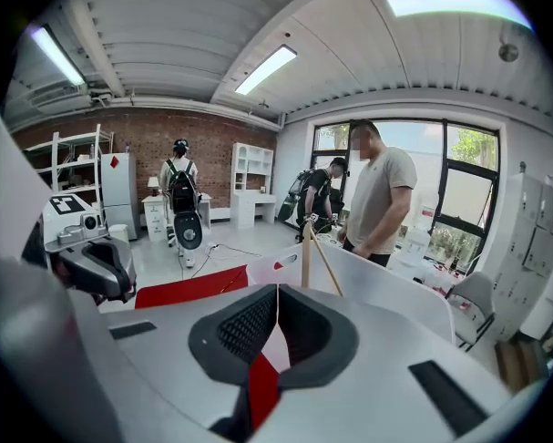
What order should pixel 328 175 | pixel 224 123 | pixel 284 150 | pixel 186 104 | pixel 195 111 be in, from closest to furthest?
pixel 328 175 → pixel 186 104 → pixel 195 111 → pixel 224 123 → pixel 284 150

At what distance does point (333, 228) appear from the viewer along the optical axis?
252.7cm

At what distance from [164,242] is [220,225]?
1.324 meters

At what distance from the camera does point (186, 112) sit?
217.7cm

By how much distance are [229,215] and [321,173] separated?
9.175 feet

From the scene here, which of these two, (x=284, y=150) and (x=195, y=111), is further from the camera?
(x=284, y=150)

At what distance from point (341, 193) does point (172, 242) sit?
334.0 cm

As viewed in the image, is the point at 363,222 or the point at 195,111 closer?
the point at 363,222

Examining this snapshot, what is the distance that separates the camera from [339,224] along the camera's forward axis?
2.875m

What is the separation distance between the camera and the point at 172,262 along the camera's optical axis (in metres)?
1.699

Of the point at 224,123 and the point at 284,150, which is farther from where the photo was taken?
the point at 284,150

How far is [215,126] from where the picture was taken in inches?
104.63

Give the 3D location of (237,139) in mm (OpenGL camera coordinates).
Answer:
(-983, 2045, -3064)

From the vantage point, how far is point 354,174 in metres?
2.438

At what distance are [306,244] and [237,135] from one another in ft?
11.886

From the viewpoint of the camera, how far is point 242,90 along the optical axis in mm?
1620

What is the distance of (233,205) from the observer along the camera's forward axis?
10.754 ft

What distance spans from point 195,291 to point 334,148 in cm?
334.0

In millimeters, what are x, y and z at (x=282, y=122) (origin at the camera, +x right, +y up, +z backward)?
(158, 2602, -3162)

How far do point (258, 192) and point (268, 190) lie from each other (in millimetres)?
302

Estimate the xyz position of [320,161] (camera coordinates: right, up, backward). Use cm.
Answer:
(104.3, 142.7, -305.4)

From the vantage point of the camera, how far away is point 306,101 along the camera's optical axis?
2308 millimetres

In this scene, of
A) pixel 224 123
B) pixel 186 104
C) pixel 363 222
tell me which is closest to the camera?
pixel 363 222
